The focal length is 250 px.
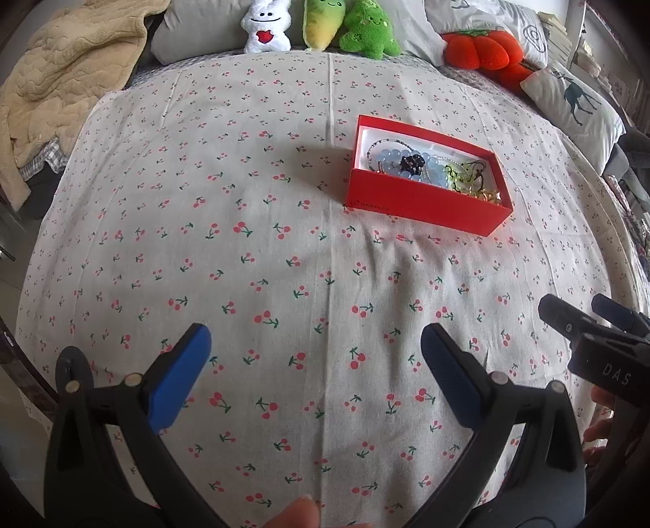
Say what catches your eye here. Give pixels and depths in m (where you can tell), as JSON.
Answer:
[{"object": "red box", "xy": [423, 201], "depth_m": 0.224}, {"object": "beige blanket", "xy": [61, 81]}]

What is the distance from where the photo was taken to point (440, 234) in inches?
9.59

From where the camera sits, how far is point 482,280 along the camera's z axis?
21.1cm

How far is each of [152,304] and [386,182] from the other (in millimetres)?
238

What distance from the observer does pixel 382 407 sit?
0.154m

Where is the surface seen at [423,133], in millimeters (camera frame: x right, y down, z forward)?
(126, -141, 245)

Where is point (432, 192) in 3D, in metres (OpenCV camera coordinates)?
(0.110, -0.059, 0.210)

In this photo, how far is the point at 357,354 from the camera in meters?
0.179

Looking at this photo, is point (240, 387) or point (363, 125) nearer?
point (240, 387)

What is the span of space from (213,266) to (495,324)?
10.68 inches

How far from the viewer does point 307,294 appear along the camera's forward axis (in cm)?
20.2

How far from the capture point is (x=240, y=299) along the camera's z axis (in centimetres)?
19.6

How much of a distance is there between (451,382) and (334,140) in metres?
0.300

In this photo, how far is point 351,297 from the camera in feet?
0.670

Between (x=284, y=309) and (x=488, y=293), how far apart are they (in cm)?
19.9

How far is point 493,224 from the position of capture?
0.738 ft

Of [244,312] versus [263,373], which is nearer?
[263,373]

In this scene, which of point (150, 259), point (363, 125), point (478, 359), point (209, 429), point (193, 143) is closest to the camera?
point (209, 429)
